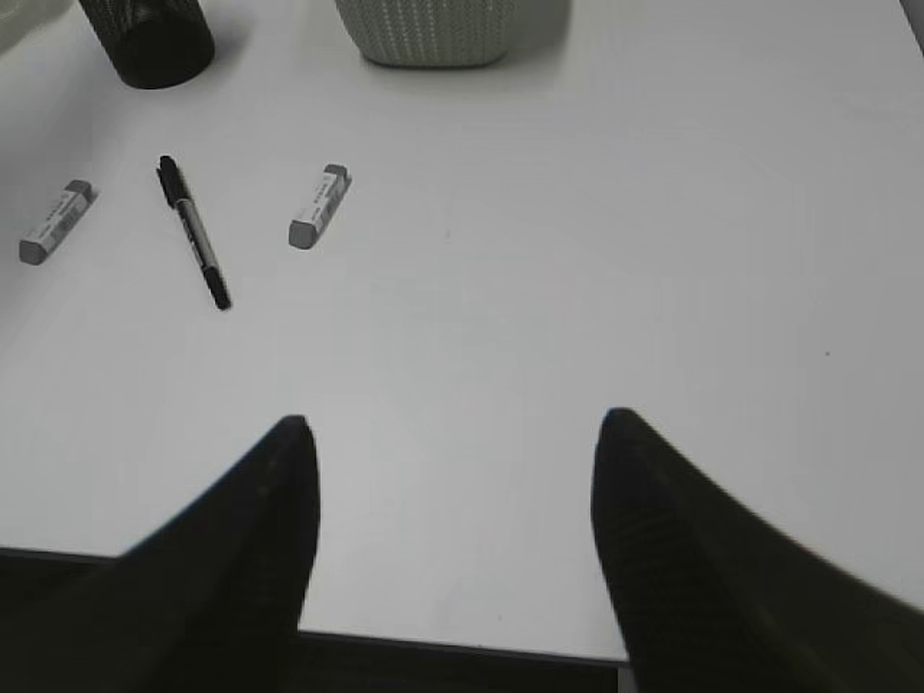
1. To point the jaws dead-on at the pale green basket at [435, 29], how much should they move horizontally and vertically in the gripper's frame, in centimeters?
0.7 centimeters left and 5.3 centimeters up.
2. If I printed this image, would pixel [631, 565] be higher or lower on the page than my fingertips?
Lower.
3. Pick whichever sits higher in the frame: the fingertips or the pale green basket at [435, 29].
The pale green basket at [435, 29].
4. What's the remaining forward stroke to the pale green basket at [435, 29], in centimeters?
~42.9 centimeters.
